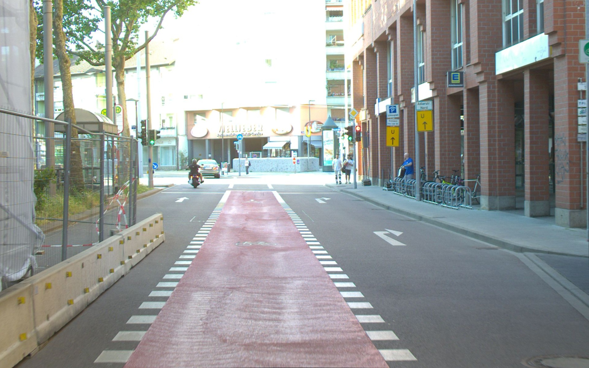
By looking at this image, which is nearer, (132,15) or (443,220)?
(443,220)

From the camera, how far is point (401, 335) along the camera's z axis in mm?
9492

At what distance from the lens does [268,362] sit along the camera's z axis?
831cm

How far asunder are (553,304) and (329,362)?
4.07m

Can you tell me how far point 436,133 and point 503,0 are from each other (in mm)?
12098

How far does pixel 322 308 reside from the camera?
1120 cm

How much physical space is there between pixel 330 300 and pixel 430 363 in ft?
12.2

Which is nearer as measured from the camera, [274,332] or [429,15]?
[274,332]

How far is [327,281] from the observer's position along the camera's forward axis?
1368cm

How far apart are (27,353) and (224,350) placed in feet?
5.56

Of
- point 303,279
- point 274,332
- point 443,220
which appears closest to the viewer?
point 274,332

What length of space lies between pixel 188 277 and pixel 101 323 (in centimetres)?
398

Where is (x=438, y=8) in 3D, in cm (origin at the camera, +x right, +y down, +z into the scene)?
(517, -607, 3729)

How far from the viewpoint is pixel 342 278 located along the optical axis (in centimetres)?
1419

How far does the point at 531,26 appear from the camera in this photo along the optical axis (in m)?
27.6

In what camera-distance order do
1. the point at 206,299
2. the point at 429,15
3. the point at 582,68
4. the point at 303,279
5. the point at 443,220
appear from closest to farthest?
the point at 206,299 < the point at 303,279 < the point at 582,68 < the point at 443,220 < the point at 429,15

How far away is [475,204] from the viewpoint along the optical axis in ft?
104

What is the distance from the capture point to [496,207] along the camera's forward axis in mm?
29641

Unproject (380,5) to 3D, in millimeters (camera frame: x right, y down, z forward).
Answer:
(4576, -9049, 54750)

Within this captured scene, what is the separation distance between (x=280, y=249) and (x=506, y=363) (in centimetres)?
1051

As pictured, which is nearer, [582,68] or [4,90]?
[4,90]

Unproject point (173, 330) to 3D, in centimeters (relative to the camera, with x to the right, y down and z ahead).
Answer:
(-111, 139, 977)

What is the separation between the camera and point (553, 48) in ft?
79.0
